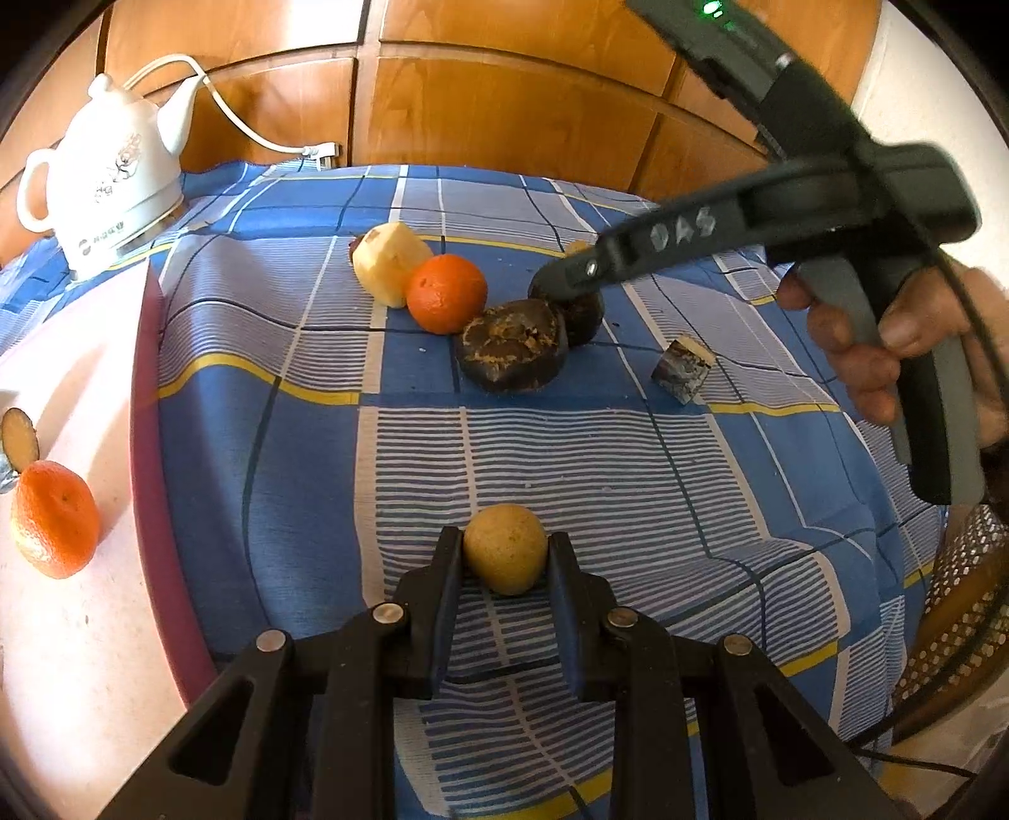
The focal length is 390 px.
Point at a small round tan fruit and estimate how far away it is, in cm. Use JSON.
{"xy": [505, 559], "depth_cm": 10.5}
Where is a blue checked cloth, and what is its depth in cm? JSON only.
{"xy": [568, 455], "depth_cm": 15.6}
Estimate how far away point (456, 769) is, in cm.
7.0
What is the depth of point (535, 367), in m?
0.151
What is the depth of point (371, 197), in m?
0.277
